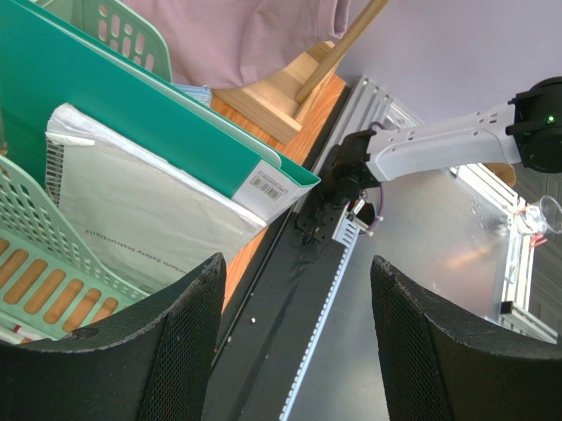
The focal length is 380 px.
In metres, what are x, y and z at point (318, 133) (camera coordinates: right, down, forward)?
(0.073, -0.149, 0.734)

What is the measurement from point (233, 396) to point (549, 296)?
232.9cm

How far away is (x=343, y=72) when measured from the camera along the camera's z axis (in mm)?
860

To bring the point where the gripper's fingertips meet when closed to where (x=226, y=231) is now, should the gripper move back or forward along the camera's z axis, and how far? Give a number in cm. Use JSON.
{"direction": "forward", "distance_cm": 19.7}

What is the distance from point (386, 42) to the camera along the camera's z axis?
76.0cm

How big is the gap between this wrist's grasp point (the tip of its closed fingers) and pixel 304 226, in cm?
48.8

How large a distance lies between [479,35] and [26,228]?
0.75m

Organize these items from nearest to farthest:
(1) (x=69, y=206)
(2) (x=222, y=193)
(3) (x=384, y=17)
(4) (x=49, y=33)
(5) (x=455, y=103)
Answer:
(4) (x=49, y=33) < (2) (x=222, y=193) < (1) (x=69, y=206) < (3) (x=384, y=17) < (5) (x=455, y=103)

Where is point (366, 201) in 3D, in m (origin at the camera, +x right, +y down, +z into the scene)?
(0.165, -0.017, 0.721)

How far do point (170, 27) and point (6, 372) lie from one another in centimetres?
57.8

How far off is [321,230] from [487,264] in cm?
43.6

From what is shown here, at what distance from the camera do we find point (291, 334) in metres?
0.58

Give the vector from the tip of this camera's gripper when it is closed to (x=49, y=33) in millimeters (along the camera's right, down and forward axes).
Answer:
(-155, -134, 102)

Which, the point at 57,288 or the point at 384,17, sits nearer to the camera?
the point at 57,288

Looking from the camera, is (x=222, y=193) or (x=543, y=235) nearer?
(x=222, y=193)

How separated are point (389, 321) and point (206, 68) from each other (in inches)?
21.02

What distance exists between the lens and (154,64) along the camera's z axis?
35.9cm

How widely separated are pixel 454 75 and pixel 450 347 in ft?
2.64

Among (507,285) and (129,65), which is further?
(507,285)

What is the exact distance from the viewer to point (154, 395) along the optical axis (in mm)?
77

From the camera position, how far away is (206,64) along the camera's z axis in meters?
0.56

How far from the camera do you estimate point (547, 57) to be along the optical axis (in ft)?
2.10

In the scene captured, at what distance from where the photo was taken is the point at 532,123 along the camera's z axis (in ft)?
1.30

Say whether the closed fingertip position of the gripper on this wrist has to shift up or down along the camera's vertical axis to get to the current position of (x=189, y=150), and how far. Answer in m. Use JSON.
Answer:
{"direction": "up", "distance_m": 0.066}

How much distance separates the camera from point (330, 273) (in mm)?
640

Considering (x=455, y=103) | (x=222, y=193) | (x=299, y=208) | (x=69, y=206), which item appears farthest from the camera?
(x=455, y=103)

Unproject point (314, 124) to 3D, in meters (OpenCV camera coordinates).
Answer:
(0.065, -0.166, 0.736)
